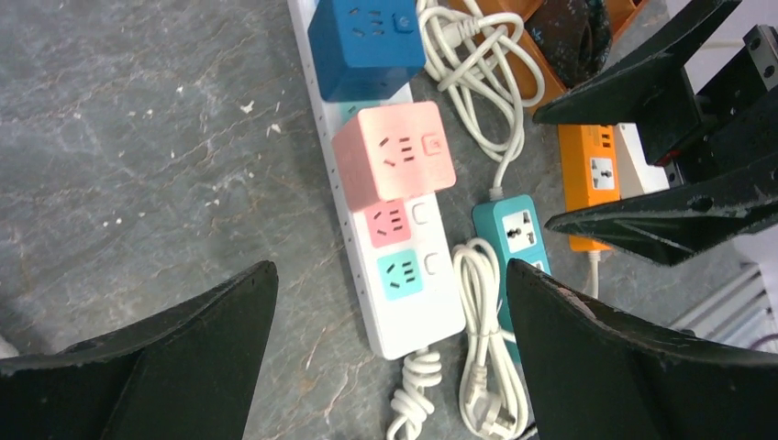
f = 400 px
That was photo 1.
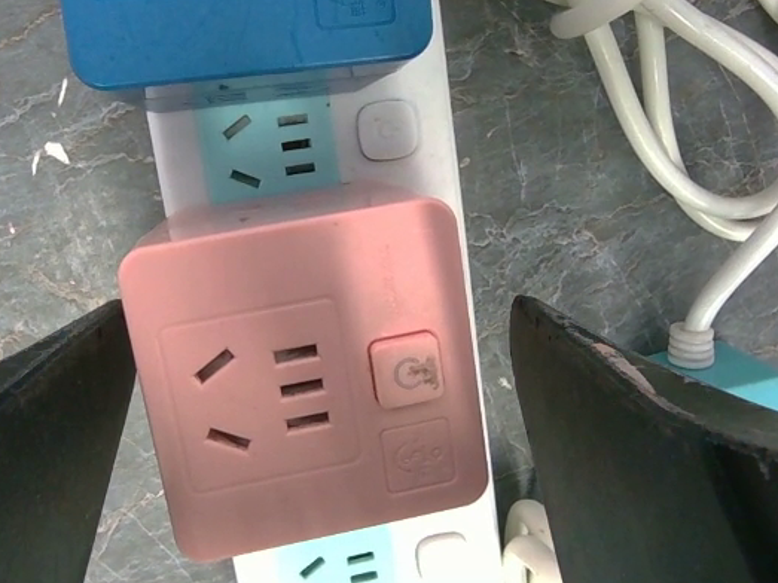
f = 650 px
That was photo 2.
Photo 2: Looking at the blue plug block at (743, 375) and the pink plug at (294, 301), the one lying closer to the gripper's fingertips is the pink plug.
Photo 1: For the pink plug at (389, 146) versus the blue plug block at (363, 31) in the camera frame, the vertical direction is down.
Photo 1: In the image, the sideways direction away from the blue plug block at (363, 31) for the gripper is right.
